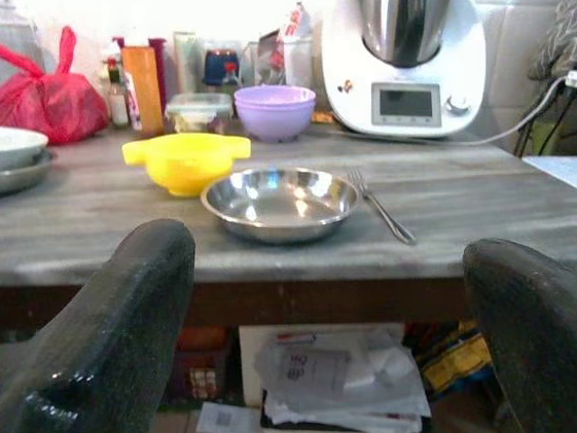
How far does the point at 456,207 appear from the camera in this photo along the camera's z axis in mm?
471

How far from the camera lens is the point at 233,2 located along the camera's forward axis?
0.88m

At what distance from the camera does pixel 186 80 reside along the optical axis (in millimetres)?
905

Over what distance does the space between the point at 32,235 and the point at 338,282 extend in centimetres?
29.3

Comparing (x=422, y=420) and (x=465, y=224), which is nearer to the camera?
(x=465, y=224)

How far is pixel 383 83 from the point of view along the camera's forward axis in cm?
73.4

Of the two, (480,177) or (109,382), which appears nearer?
(109,382)

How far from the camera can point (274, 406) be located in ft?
2.52

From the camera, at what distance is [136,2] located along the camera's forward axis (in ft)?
2.86

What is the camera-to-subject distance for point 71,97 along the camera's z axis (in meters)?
0.69

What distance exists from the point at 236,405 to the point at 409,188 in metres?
0.80

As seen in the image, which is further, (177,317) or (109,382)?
(177,317)

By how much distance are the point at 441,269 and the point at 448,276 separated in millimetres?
11

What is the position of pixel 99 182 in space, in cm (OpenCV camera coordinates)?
(-23.7, -4.3, 53.1)

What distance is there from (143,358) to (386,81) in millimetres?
742

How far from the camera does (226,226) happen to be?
38.4cm

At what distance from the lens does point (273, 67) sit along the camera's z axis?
0.89 m

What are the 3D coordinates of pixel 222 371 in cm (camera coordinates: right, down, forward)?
(-16.1, 38.2, 102.7)

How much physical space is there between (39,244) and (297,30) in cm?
68.1

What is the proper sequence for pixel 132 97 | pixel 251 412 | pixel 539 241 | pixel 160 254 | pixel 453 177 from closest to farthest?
pixel 160 254
pixel 539 241
pixel 453 177
pixel 132 97
pixel 251 412

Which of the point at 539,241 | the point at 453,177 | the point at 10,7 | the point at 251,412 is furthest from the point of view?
the point at 251,412

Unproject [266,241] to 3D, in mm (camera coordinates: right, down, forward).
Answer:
(-19, 22, 377)

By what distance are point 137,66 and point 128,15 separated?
0.28 meters
